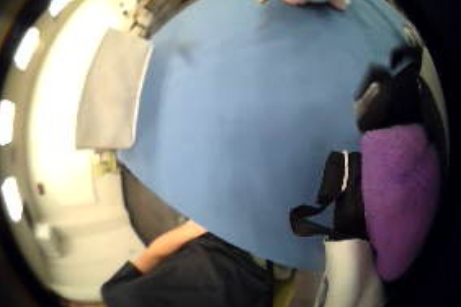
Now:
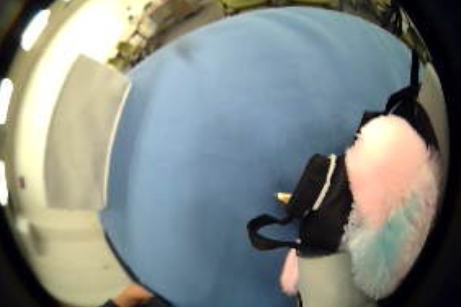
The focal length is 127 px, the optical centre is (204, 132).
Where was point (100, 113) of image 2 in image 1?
[129, 66]
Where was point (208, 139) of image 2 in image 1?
[214, 41]
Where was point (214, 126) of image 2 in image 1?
[217, 34]
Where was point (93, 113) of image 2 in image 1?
[124, 66]
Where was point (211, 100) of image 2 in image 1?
[213, 24]
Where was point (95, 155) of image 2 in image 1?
[127, 98]
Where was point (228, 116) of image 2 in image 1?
[223, 27]
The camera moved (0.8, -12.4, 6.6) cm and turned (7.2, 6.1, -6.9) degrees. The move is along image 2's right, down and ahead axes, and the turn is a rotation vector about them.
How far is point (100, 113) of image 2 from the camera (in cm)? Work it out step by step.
Same point in image 1: (129, 66)
Lens distortion: too large to triangulate
Estimated depth ~ 21.2 cm
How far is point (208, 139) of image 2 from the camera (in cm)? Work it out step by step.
Same point in image 1: (214, 41)
Lens distortion: too large to triangulate
Estimated depth ~ 12.1 cm
